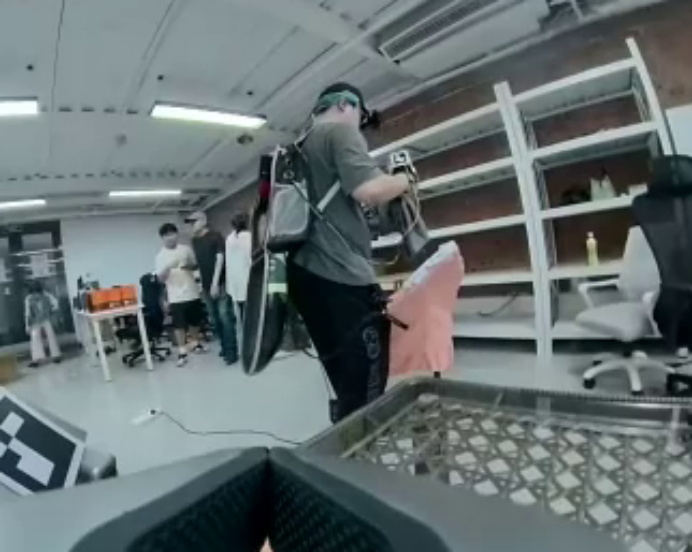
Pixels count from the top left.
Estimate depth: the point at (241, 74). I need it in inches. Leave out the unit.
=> 101.3
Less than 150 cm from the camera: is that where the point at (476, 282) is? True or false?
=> False
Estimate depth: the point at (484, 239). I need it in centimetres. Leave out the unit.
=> 272.1
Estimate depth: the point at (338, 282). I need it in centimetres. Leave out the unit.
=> 105.1
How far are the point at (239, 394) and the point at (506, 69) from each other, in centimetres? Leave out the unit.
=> 332.4
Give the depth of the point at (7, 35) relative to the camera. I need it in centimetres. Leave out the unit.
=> 110.3
